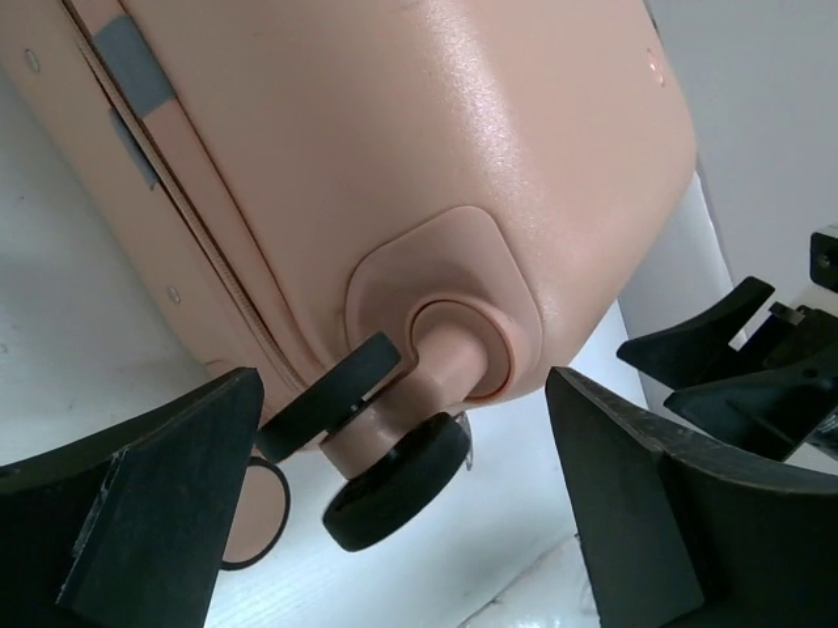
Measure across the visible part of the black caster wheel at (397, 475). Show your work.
Actual size ≈ 1.9 cm
Edges: (382, 456), (423, 507)
Size in the image = √((423 − 382)² + (507 − 456)²) = 65 px
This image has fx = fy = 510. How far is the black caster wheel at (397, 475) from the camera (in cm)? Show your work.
Distance from the camera = focal length × actual size ÷ size in the image = 510 × 1.9 ÷ 65 = 14.9 cm
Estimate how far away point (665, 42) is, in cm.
82.5
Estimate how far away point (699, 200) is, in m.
0.81
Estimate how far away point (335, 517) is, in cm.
15.1
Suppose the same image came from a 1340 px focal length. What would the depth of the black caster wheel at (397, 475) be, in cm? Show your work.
Distance from the camera = focal length × actual size ÷ size in the image = 1340 × 1.9 ÷ 65 = 39.2 cm
